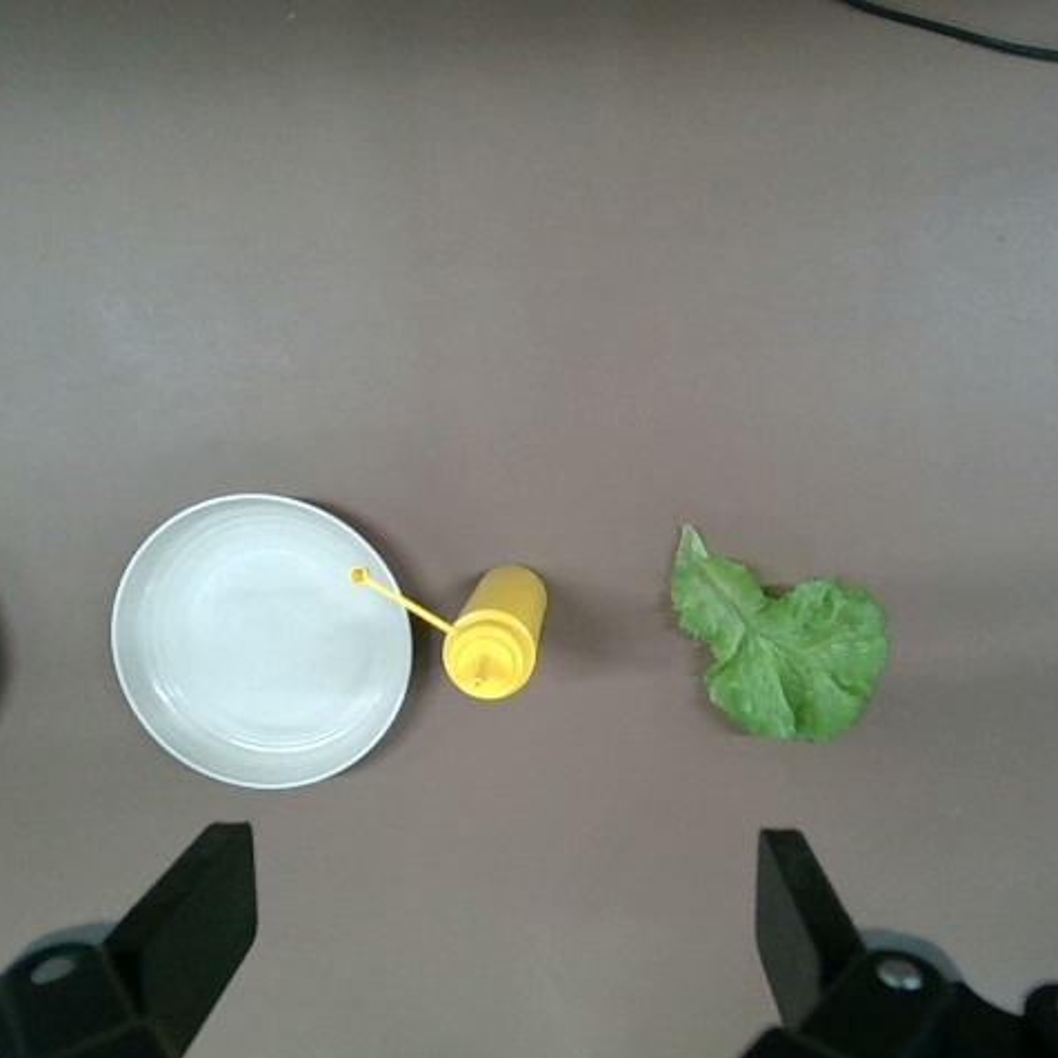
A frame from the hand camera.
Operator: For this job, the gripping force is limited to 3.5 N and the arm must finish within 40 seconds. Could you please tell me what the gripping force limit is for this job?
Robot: 3.5 N
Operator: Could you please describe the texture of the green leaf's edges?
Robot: The leaf's edges are ruffled and slightly jagged.
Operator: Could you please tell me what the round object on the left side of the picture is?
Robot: A shallow white plate
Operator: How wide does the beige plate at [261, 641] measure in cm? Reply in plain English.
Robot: Close to 19.7 cm.
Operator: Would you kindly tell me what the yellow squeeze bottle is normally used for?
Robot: It is normally used for dispensing sauces or condiments such as mustard.
